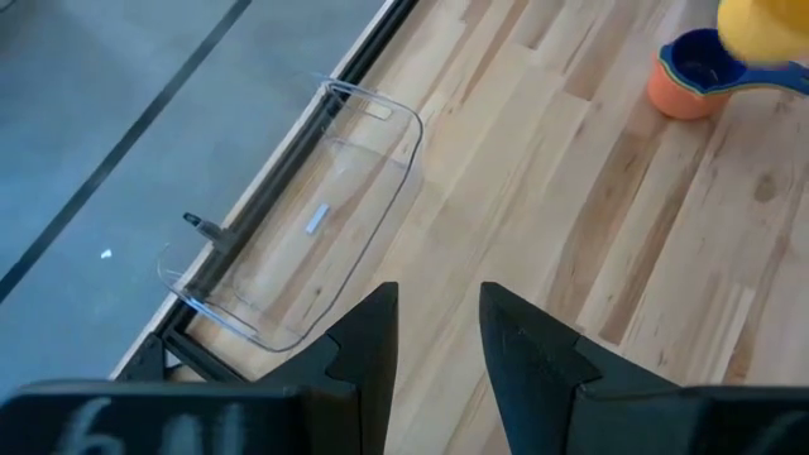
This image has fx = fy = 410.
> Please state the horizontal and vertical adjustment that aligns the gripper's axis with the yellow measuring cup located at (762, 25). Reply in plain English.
Go 222 mm to the right and 91 mm up.
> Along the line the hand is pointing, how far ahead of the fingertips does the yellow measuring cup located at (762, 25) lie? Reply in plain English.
That'd be 199 mm.
